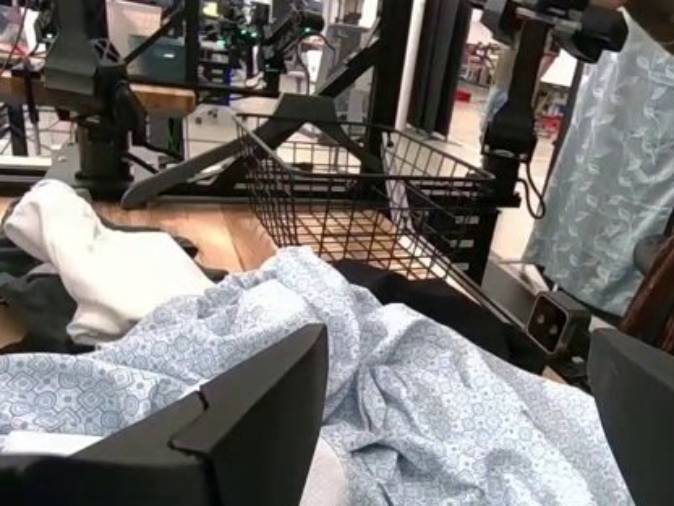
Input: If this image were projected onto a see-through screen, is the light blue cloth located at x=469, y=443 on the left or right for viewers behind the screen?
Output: Left
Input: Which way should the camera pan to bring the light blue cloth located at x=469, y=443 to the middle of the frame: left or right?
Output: Right
